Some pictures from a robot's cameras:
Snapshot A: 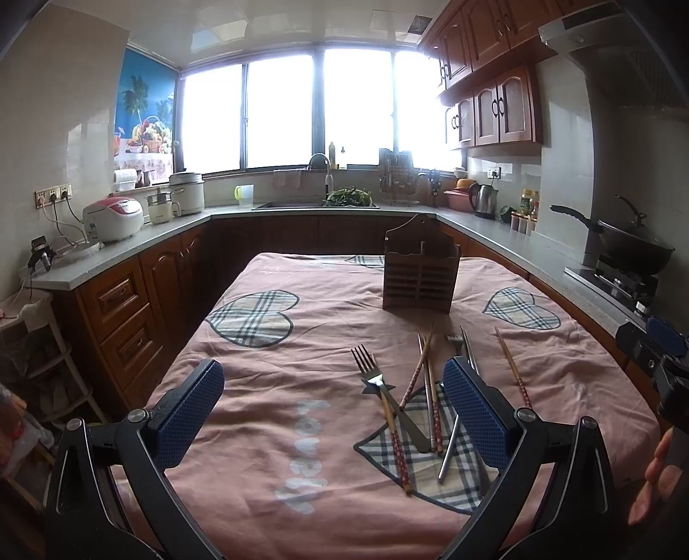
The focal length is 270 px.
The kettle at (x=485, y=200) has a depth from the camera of 146.1cm.
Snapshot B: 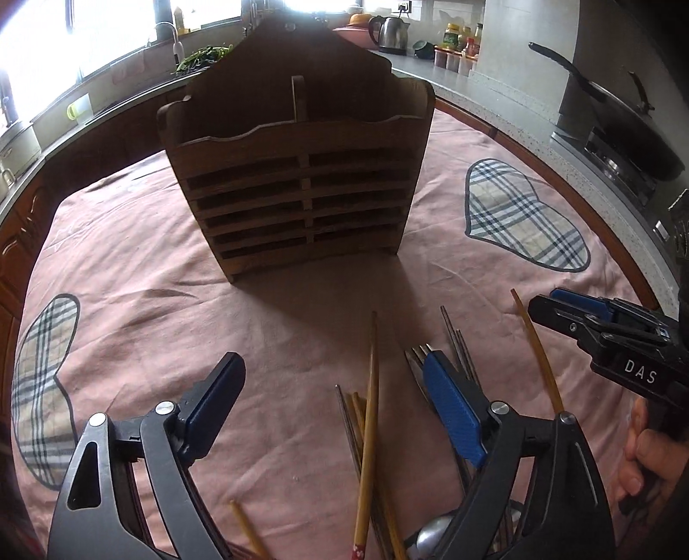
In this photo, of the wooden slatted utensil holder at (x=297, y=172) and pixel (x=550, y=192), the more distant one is pixel (x=550, y=192).
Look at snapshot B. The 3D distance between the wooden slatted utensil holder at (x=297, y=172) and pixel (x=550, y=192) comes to 38.5cm.
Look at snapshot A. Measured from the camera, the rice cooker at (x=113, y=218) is 89.3cm away.
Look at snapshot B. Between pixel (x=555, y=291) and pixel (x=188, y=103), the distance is 29.2cm.
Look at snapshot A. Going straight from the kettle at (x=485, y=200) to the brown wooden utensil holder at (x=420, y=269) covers 137.9cm.
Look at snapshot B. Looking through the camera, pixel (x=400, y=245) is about 22.1cm away.
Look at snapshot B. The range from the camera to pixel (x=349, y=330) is 17.5cm.
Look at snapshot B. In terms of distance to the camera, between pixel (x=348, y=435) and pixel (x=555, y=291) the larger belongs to pixel (x=555, y=291).
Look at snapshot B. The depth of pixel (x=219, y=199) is 14.1cm.
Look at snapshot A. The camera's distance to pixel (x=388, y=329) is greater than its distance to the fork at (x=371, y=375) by 11.1cm.
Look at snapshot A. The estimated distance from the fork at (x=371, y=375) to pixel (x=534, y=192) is 149.2cm.
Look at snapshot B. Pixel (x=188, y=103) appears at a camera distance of 11.4cm.
